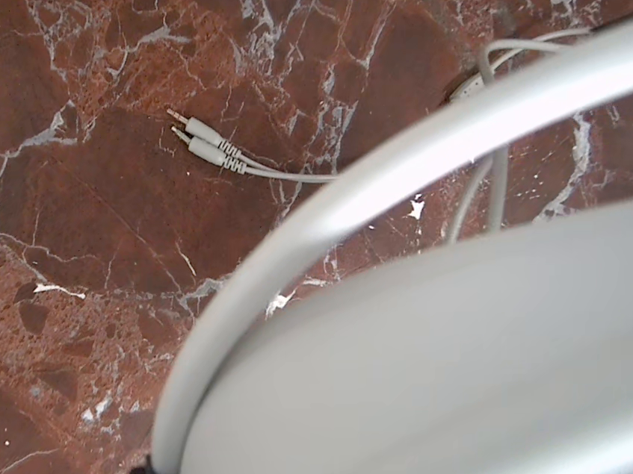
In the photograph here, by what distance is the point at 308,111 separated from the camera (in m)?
0.318

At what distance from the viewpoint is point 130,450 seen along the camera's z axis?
258 mm

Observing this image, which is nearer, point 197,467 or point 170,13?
point 197,467

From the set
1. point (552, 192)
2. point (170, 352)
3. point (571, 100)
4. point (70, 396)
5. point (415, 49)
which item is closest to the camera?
point (571, 100)

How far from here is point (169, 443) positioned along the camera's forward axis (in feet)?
0.274

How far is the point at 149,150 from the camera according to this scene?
0.894 feet

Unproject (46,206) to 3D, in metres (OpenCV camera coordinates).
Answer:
(-0.144, -0.015, 0.245)

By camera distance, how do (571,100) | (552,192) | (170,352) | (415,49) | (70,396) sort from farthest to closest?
(552,192)
(415,49)
(170,352)
(70,396)
(571,100)

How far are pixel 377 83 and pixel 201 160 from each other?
0.412 ft

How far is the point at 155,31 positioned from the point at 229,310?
0.830 feet

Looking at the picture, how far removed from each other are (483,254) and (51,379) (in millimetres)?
243

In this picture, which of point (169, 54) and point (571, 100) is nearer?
point (571, 100)

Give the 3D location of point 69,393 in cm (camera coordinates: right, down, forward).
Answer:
(-12.9, 7.8, 24.6)

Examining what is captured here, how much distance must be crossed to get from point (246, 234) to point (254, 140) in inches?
2.07

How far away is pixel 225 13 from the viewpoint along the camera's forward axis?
11.74 inches

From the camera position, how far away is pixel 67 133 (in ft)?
0.826

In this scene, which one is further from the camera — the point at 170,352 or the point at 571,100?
the point at 170,352

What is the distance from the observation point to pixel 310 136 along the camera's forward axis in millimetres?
318

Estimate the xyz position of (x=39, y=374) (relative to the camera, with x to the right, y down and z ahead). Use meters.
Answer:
(-0.143, 0.069, 0.239)

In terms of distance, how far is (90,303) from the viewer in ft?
0.830

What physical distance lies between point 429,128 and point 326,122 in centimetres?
26.6

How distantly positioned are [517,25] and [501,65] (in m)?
0.032

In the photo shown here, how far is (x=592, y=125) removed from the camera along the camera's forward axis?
411 mm
